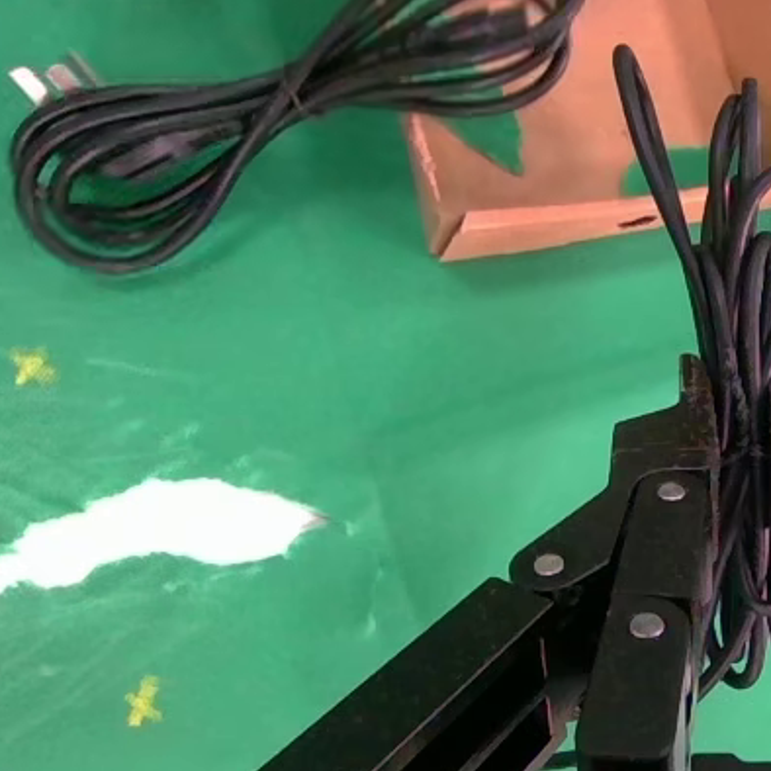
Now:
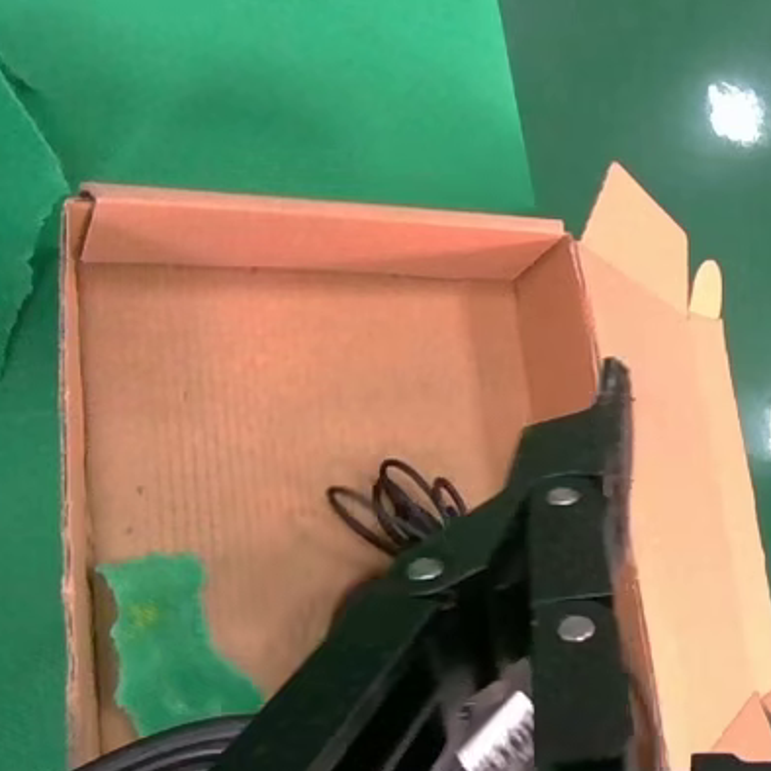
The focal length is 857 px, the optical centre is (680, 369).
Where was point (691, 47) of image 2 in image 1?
out of view
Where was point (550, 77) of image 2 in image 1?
out of view
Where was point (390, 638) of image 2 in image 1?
on the gripper
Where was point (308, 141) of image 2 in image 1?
out of view
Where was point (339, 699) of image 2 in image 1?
on the gripper
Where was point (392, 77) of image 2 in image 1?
out of view
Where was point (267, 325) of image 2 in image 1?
out of view
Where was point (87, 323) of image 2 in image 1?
out of view
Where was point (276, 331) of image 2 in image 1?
out of view
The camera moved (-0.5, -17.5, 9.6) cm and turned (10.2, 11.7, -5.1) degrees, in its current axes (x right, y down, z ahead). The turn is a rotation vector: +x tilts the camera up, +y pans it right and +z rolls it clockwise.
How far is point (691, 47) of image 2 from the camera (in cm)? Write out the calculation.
Match in image 1: out of view, so can't triangulate
Estimated depth ≈ 155.7 cm
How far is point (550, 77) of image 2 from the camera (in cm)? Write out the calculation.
Match in image 1: out of view, so can't triangulate
Estimated depth ≈ 133.0 cm
